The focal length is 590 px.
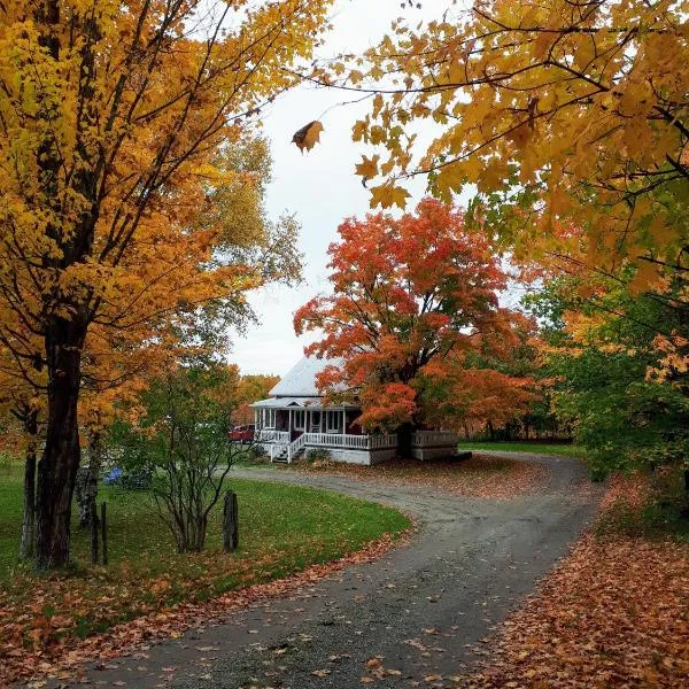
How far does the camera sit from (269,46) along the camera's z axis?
6895 mm

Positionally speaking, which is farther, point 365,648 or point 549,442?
point 549,442

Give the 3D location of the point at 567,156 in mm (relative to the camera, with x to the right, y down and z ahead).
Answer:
(1463, -1230, 3855)

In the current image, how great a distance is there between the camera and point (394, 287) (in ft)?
88.5

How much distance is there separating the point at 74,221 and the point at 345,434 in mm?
27075

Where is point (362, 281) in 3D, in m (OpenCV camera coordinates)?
(0.83, -2.93, 27.56)

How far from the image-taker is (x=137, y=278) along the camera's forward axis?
762cm

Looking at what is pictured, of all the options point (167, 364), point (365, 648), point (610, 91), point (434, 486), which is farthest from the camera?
point (434, 486)

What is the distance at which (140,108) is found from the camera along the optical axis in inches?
294

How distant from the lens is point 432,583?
880 centimetres

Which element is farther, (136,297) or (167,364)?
(167,364)

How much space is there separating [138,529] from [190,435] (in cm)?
657

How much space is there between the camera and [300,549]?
11.1m

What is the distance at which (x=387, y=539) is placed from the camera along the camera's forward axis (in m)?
12.8

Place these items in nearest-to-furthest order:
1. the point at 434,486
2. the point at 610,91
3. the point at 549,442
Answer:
the point at 610,91, the point at 434,486, the point at 549,442

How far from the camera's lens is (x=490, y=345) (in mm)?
28031

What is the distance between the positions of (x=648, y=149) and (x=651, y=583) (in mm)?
7487

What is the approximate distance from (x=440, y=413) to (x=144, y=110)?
22207mm

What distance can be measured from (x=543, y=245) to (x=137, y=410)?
28.3 ft

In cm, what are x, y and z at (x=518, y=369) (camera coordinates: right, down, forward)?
(1318, 187, 4459)

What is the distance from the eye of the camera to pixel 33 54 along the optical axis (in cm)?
576

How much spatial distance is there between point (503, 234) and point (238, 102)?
4049 mm

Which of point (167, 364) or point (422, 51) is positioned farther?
point (167, 364)
